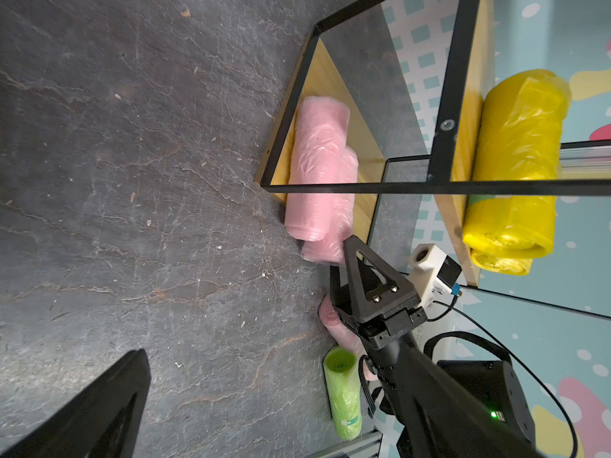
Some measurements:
Poking the green roll at (340, 361) so it drifts away from the glossy yellow roll at (508, 266): left or right side, as the camera sees it?
1) right
2) left
=> 1
Sliding the camera sideways to centre the glossy yellow roll at (508, 266), which way should it move, left or right?
1) left
2) right
=> 2
To drag a selection box from the center of the glossy yellow roll at (508, 266) to the center of the pink roll at (322, 123) in top-origin pixel coordinates, would the y displacement be negative or positive?
1) negative
2) positive
=> 1
